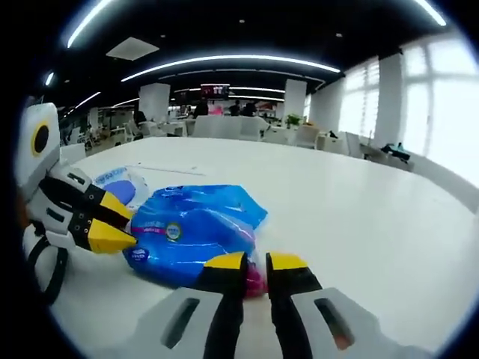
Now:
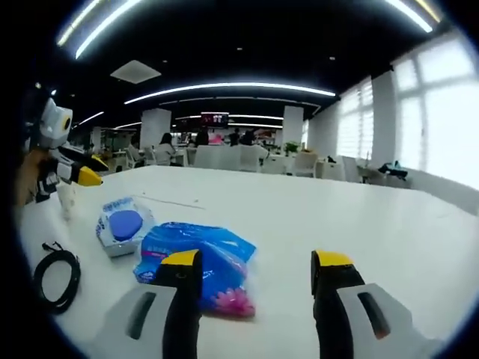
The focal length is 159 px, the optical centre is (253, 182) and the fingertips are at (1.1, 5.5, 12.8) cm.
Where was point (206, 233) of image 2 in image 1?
[207, 201]
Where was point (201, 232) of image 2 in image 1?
[202, 200]
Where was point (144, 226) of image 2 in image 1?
[137, 196]
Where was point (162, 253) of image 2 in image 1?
[155, 227]
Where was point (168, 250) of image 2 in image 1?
[163, 224]
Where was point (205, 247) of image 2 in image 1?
[206, 214]
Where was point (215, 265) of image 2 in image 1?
[219, 234]
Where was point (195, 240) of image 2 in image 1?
[195, 209]
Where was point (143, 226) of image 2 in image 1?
[136, 195]
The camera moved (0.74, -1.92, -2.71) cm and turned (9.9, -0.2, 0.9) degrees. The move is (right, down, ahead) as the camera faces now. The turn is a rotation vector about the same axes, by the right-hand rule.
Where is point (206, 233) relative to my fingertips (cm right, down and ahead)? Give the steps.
Match in image 1: (207, 201)
Lens distortion: small
With the camera's turn undone = (207, 201) rotated by (-9.9, 0.2, -0.9) degrees = (206, 230)
Parallax in y = 230 − 233 = -3 px, too small to triangulate
Depth by eye ≈ 16.1 cm
Right of the camera ≈ -5.2 cm
Down from the camera ≈ 5.5 cm
Offset = (right, down, depth) − fingertips = (-5.2, 5.5, 16.1) − (1.1, 5.5, 12.8) = (-6.3, 0.0, 3.3) cm
Is that point where the fingertips would close? no
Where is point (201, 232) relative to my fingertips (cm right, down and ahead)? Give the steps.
Match in image 1: (202, 200)
Lens distortion: small
With the camera's turn undone = (202, 200) rotated by (-9.9, 0.2, -0.9) degrees = (201, 229)
Parallax in y = 229 − 232 = -3 px, too small to triangulate
Depth by eye ≈ 16.1 cm
Right of the camera ≈ -5.7 cm
Down from the camera ≈ 5.5 cm
Offset = (right, down, depth) − fingertips = (-5.7, 5.5, 16.1) − (1.1, 5.5, 12.8) = (-6.8, 0.0, 3.3) cm
Is that point where the fingertips would close? no
